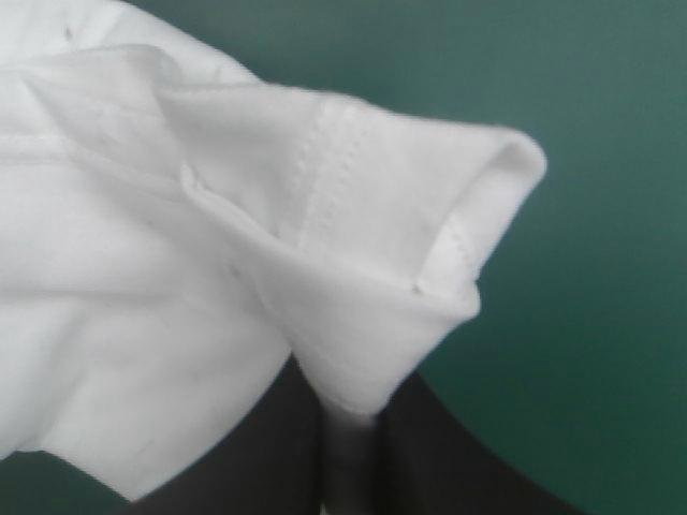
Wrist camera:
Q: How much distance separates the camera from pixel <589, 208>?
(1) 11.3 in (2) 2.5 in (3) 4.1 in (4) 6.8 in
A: 4
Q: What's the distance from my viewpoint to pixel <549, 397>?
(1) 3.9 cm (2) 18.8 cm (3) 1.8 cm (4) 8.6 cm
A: 2
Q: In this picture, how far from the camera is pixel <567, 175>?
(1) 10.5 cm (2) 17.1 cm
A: 2
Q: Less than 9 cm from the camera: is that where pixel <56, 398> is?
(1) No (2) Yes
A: 1
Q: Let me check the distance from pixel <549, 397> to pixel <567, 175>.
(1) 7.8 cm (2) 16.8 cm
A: 1
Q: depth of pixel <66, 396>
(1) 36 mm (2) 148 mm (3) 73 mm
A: 2
